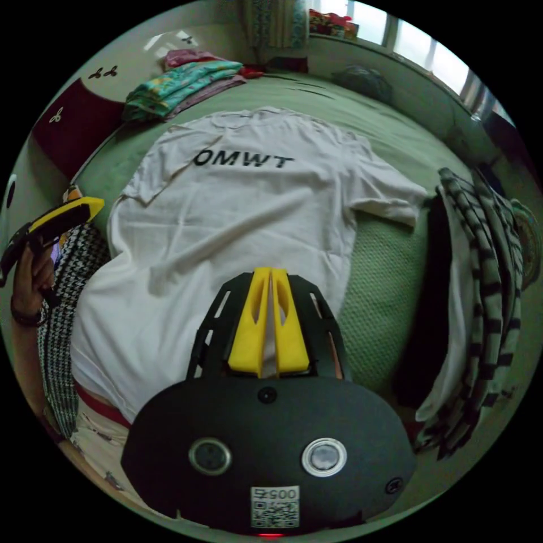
Work out how far point (350, 253) is from point (248, 205). Give it in m. Leave out the unit. 0.153
I'd like the distance from the camera to point (248, 205). Give it in m. Leave out the unit. 0.208
Which one's further back, point (283, 138) or point (142, 301)? point (283, 138)
Point (350, 253) nearer to the lens than point (293, 343)? Yes or no? no
How far into the scene is point (264, 223), counting from the camera in m? Leave out the unit. 0.200
What is the distance between the camera and point (365, 335) in m? Leave out the unit. 0.164
